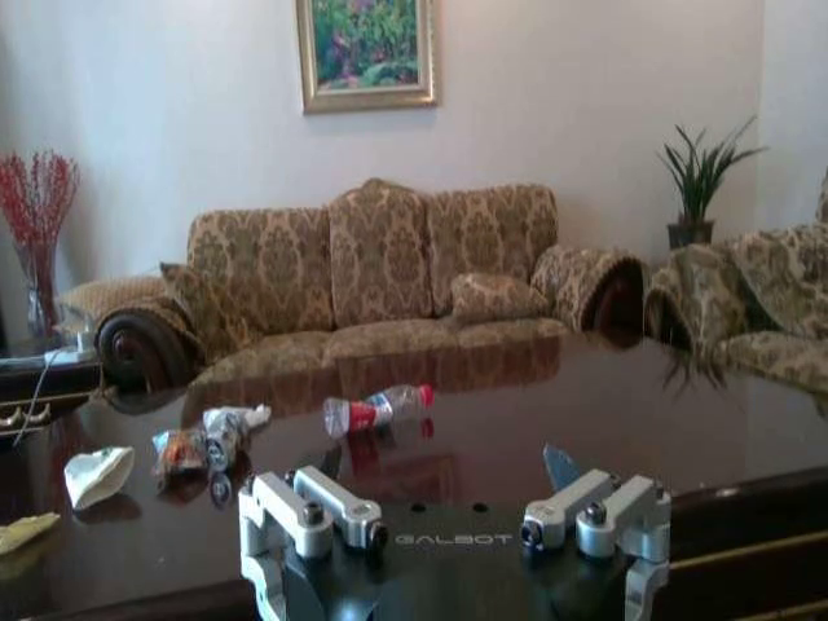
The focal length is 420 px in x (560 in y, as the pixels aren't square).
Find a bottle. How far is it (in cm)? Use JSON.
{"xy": [397, 401], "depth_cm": 82.8}
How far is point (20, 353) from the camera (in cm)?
200.8
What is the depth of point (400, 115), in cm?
247.3
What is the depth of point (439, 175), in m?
2.518
